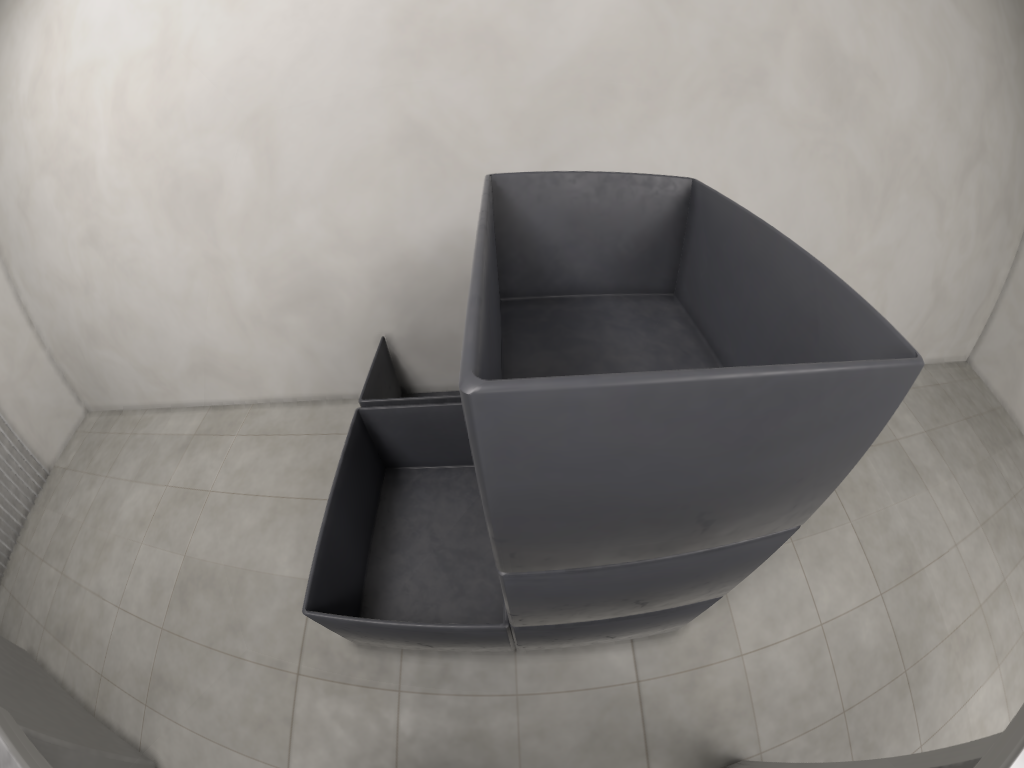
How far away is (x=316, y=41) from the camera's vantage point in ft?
2.23

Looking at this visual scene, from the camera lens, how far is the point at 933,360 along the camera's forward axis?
1528mm

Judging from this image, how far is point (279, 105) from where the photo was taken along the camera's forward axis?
0.79 meters

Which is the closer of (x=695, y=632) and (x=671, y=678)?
(x=671, y=678)

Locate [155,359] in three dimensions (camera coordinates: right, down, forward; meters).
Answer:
(-1.747, -0.120, 1.358)

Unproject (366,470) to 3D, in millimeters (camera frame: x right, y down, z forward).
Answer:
(-441, 262, 1113)

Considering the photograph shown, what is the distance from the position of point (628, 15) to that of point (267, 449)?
1926mm

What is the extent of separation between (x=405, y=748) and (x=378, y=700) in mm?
147

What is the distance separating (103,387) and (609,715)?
2.93 metres

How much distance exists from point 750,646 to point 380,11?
1958 mm

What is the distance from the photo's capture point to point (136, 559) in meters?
0.93

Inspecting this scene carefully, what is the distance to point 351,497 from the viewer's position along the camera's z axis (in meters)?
0.98

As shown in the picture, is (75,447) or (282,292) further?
(75,447)

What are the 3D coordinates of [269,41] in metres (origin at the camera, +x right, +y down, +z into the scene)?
(-0.683, -0.964, 0.646)

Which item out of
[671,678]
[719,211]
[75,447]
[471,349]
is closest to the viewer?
[471,349]

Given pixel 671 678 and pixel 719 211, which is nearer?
pixel 719 211

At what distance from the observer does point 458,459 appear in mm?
1257

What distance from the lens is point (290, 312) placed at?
4.168 feet

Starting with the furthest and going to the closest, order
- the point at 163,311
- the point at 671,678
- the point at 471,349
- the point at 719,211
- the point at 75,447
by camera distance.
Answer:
the point at 75,447
the point at 163,311
the point at 671,678
the point at 719,211
the point at 471,349

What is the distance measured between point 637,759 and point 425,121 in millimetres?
1716

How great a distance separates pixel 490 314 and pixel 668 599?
56.1 cm

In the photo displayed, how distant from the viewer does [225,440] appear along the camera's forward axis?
140.2 centimetres

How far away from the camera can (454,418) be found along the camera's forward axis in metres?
1.13
